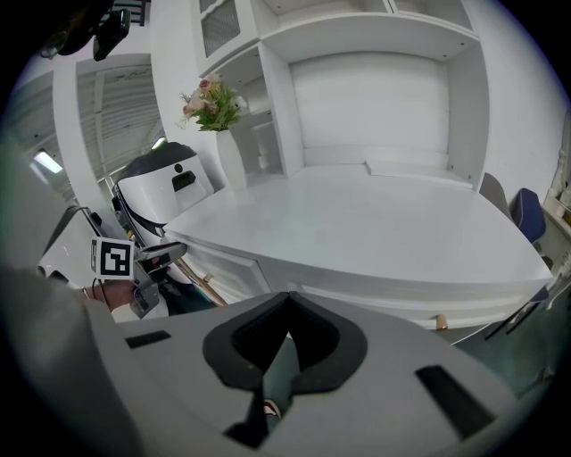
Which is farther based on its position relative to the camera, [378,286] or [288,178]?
[288,178]

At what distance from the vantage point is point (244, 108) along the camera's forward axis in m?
0.35

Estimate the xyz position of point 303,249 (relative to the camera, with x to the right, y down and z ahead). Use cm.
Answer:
(1.9, 2.7, 17.1)

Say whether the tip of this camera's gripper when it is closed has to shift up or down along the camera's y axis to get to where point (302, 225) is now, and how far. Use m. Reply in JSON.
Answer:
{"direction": "up", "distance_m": 0.058}

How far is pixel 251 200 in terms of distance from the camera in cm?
35.2

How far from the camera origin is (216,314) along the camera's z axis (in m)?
0.07

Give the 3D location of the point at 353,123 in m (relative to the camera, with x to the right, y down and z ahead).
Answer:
(0.274, -0.446, 0.455)

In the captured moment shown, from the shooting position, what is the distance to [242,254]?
0.642 feet

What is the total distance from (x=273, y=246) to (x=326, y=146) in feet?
1.88

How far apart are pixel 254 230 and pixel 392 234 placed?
8.40 inches

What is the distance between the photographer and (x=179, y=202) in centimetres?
61.9

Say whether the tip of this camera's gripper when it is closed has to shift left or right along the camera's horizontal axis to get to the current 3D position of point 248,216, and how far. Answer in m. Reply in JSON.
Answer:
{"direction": "left", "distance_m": 0.079}

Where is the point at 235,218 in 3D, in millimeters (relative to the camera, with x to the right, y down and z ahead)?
(-118, -22, 281)

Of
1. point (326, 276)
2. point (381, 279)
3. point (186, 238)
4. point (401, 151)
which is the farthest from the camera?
point (401, 151)

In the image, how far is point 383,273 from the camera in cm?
12.0

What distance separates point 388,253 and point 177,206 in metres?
0.88

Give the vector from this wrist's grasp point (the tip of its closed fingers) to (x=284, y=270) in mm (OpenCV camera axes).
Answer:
(0, 5, 72)

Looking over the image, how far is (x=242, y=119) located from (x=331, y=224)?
49.1cm

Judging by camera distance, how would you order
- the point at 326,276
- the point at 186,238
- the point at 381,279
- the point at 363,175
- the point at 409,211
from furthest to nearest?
1. the point at 363,175
2. the point at 186,238
3. the point at 409,211
4. the point at 326,276
5. the point at 381,279

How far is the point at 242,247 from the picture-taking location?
19.5 cm

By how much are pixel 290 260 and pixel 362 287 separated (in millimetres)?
94

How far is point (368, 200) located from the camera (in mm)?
249

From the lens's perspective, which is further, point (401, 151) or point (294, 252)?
point (401, 151)

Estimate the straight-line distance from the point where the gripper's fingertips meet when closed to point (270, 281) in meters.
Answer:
0.12

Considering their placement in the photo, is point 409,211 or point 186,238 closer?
point 409,211

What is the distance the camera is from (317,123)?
20.13 inches

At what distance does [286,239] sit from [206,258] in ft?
0.63
